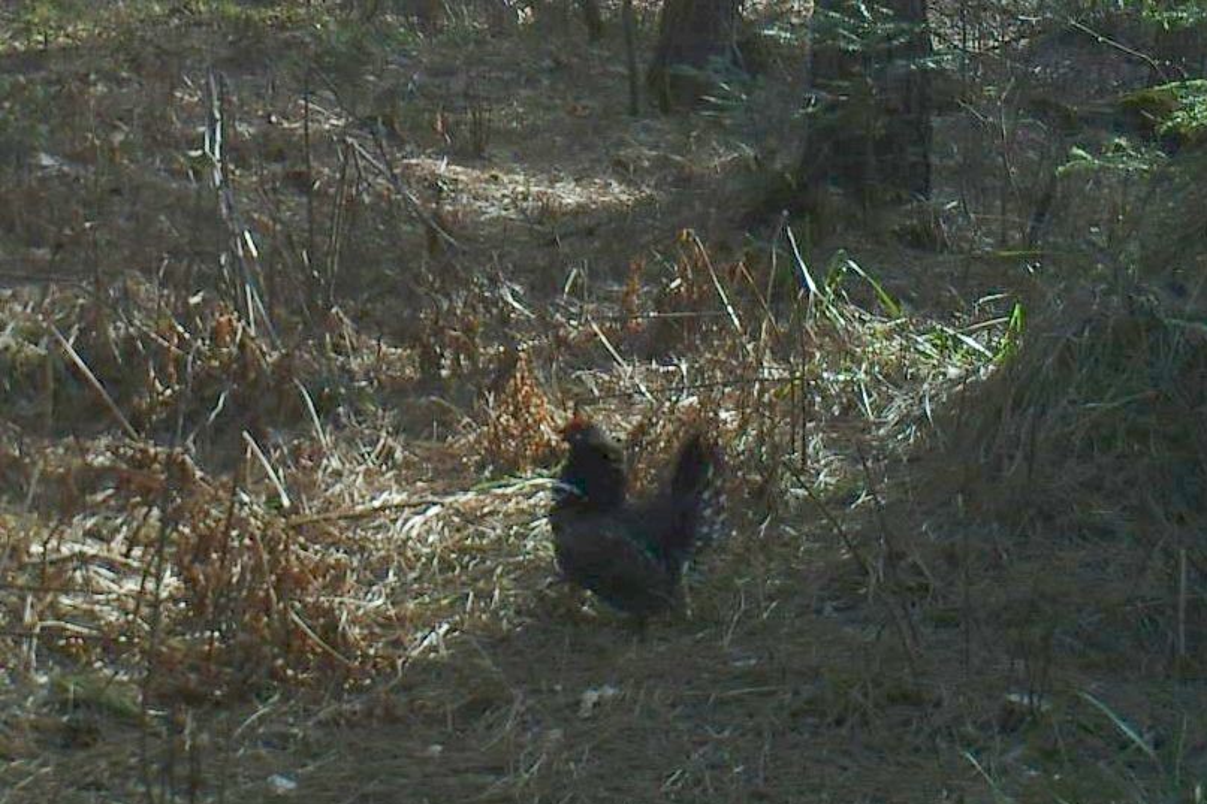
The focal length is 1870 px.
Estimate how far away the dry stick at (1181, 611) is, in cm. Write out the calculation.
Edge pixels: (1183, 548), (1180, 660)
Actual size ≈ 34.9 cm
Size in pixels = sqrt((1183 - 1180)^2 + (660 - 548)^2) = 112 px
Distance = focal length * actual size / size in pixels = 1870 * 34.9 / 112 = 582.7 cm
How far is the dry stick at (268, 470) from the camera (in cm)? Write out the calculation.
Edge pixels: (245, 430), (290, 507)
Actual size ≈ 33.5 cm
Size in pixels = sqrt((290 - 245)^2 + (507 - 430)^2) = 89 px
Distance = focal length * actual size / size in pixels = 1870 * 33.5 / 89 = 703.9 cm
